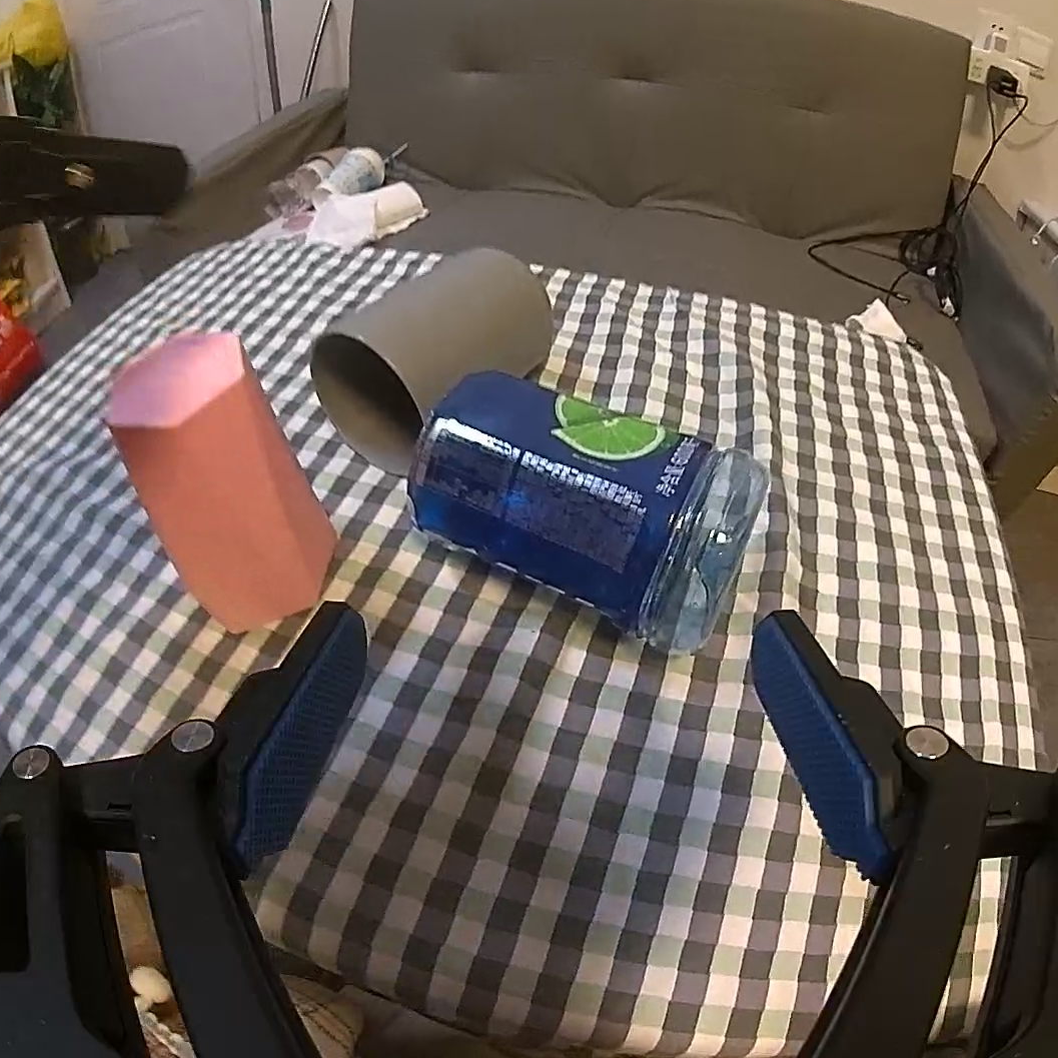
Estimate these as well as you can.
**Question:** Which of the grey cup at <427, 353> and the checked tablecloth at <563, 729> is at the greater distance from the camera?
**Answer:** The grey cup.

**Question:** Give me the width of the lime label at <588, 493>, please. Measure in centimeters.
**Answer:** About 6.1 centimeters.

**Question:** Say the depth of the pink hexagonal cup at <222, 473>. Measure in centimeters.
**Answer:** About 16.8 centimeters.

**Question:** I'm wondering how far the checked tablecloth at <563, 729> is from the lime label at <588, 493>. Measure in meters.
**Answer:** About 0.079 meters.

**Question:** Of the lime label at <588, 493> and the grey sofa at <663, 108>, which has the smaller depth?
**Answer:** The lime label.

